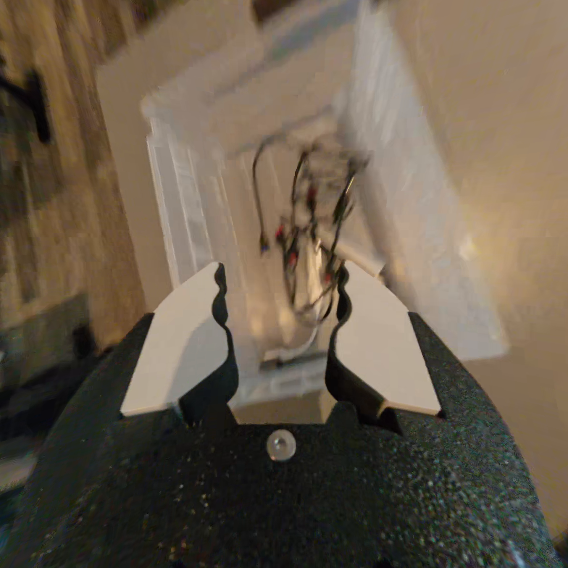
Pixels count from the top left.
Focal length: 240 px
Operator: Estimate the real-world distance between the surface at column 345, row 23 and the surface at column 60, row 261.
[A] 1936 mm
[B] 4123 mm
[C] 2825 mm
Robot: A
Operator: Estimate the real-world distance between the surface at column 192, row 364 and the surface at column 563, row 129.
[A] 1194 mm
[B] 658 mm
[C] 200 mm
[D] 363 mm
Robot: D
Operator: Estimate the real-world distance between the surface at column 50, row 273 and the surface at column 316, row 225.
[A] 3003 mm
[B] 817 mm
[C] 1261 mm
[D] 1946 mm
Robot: D
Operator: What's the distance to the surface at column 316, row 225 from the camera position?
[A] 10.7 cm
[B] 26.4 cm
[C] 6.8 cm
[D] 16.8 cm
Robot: B
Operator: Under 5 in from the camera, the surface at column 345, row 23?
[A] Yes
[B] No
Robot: B
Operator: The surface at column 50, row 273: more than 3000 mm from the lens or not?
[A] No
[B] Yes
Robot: A
